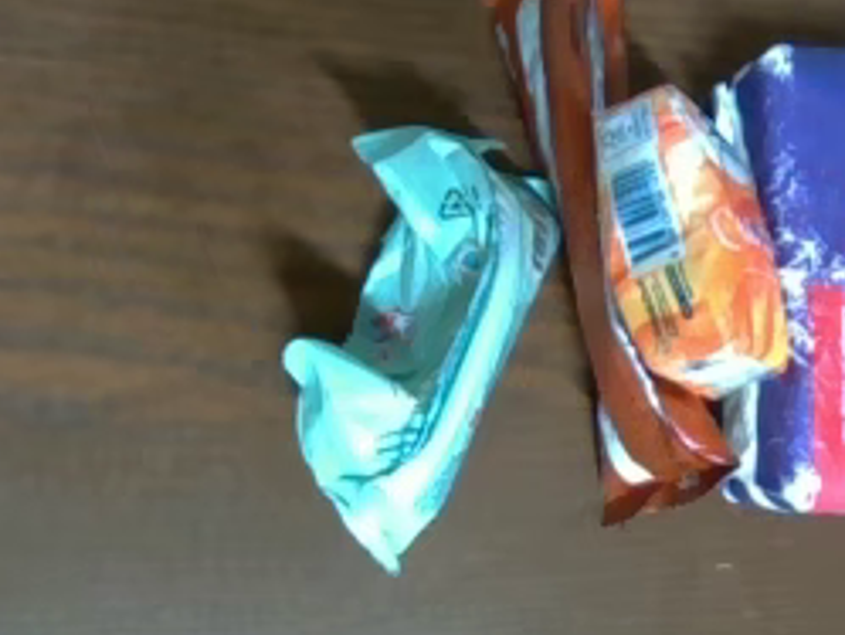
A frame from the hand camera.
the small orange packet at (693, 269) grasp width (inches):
1.6
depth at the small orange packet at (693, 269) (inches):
10.9
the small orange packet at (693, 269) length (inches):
3.2
